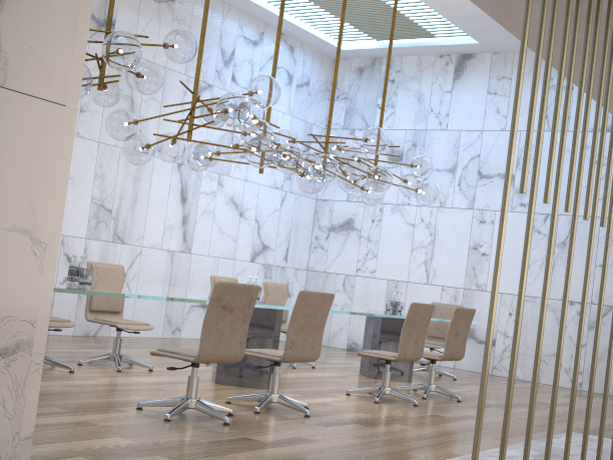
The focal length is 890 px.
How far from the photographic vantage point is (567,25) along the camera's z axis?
10.8 feet

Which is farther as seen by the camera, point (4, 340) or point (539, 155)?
point (539, 155)

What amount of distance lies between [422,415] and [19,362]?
23.4 ft

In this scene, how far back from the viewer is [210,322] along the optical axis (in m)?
6.15

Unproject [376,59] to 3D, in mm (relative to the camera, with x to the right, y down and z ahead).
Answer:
(1193, -2909, 15226)

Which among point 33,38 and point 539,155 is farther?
point 539,155

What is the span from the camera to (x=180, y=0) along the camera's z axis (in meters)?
12.5

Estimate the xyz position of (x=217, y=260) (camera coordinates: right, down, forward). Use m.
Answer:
(-1.35, 0.46, 13.57)

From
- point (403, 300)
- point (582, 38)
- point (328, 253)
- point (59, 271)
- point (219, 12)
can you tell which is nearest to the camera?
point (582, 38)

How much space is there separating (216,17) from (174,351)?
26.1ft

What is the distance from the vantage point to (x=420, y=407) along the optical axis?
27.8ft

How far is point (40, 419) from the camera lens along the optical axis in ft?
18.4

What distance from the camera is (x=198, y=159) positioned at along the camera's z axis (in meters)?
8.39

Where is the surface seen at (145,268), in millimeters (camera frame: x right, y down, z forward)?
(-2223, 529, 12345)

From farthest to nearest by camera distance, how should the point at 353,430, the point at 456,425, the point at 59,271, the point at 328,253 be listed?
the point at 328,253 → the point at 59,271 → the point at 456,425 → the point at 353,430

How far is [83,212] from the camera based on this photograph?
11.4 metres

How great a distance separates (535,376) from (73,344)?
795 centimetres

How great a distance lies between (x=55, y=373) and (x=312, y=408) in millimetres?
2254

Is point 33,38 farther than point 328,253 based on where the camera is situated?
No

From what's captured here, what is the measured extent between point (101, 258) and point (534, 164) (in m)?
9.24

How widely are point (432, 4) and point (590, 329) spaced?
16.7 feet

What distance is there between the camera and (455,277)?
1389 centimetres

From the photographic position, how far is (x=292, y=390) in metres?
8.59
